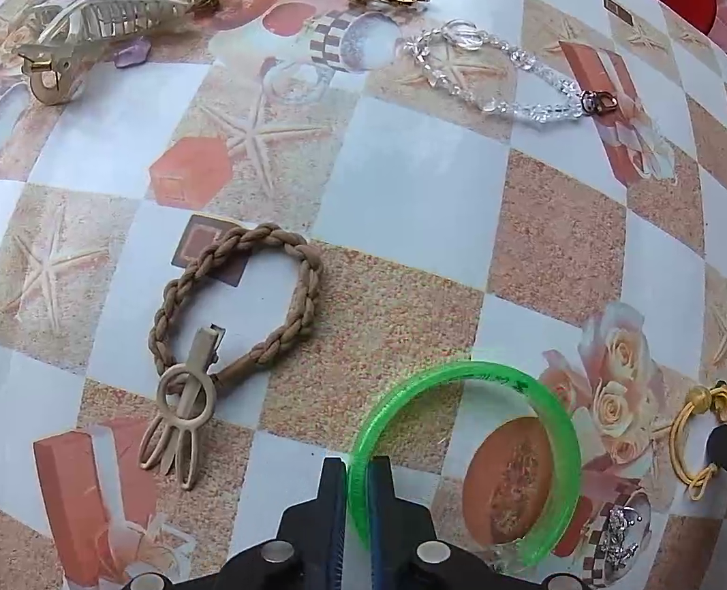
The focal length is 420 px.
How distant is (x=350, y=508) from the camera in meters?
0.12

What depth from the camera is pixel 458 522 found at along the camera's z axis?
0.432 ft

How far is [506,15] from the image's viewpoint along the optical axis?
18.7cm

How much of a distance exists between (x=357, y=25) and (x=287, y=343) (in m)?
0.15

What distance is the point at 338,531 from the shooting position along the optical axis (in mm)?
83

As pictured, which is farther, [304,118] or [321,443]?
[304,118]

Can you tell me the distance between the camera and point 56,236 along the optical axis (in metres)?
0.13

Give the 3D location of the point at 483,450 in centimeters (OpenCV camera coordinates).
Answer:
(4.3, 5.4, 13.8)

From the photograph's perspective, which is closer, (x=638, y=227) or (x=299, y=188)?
(x=299, y=188)

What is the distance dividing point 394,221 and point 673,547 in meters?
0.21

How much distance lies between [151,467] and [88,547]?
0.05m

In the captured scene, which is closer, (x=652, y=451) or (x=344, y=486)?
(x=344, y=486)

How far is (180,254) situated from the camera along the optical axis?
137 millimetres

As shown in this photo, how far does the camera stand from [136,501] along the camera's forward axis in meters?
0.12

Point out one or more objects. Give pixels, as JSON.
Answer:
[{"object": "green bangle", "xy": [559, 435]}]

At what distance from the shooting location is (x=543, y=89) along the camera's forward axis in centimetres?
17.7

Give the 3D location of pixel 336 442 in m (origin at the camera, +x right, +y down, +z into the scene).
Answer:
(-0.009, 0.048, 0.132)

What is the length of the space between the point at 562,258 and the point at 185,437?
0.16 m
